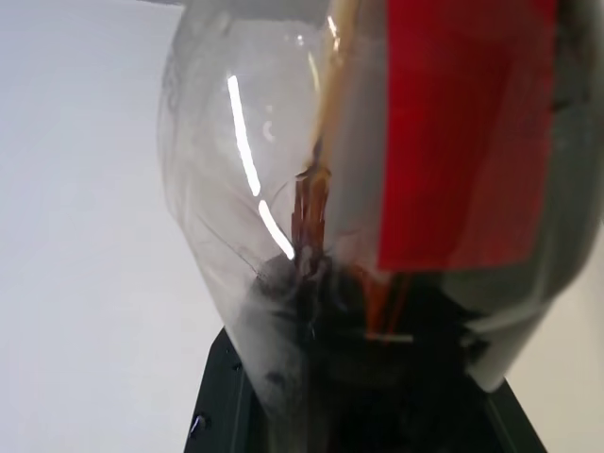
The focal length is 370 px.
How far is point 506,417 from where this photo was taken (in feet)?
0.228

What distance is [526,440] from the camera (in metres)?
0.070

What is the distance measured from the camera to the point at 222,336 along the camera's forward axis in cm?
7.4

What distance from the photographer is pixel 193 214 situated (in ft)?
0.776

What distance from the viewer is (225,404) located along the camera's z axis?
6.5cm

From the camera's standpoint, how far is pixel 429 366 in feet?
0.216

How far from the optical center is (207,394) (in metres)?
0.068

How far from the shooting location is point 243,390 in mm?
66

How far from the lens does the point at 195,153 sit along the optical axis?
0.800 feet
